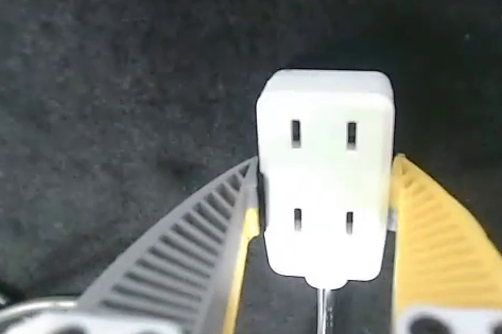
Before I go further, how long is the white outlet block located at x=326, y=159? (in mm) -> Roughly 55 millimetres.
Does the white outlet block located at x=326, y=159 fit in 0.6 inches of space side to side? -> No.
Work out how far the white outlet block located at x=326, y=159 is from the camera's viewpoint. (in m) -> Roughly 0.108 metres from the viewpoint.
